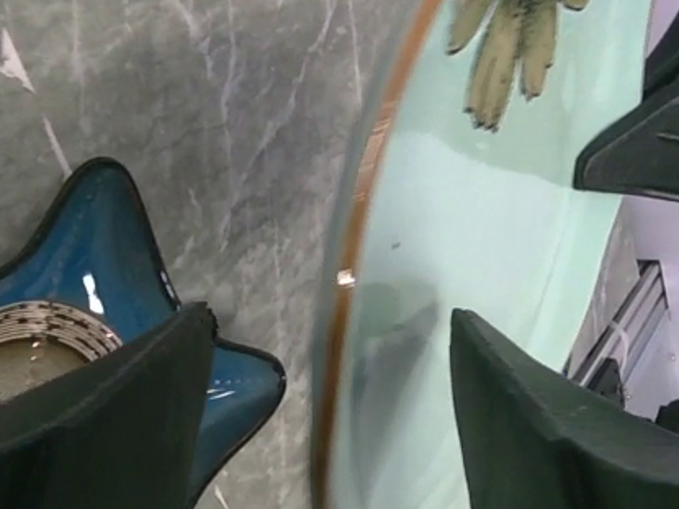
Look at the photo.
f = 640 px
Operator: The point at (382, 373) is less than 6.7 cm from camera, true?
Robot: no
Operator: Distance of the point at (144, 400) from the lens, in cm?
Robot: around 10.2 cm
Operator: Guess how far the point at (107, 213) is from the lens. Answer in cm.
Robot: around 26.1 cm
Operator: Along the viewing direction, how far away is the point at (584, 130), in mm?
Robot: around 224 mm
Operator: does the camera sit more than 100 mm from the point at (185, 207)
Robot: yes
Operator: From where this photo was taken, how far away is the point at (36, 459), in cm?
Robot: around 6.8 cm
